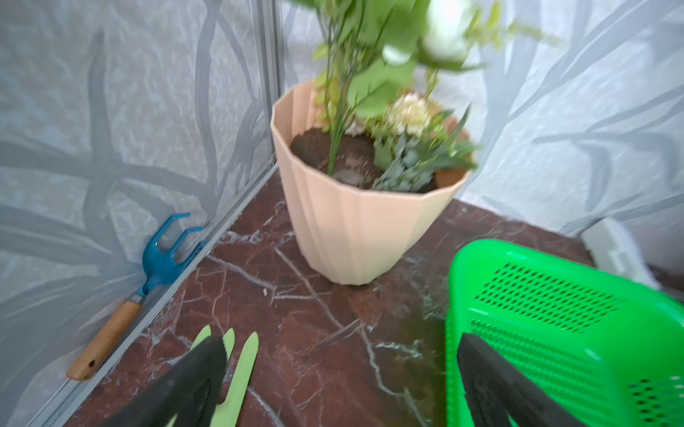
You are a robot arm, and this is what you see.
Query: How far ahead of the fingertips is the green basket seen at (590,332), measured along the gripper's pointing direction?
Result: The green basket is 13.5 centimetres ahead.
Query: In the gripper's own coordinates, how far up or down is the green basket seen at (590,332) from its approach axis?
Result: It's 16.5 centimetres down in the gripper's frame.
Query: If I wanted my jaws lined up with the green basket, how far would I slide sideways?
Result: Looks like 30.3 centimetres right.
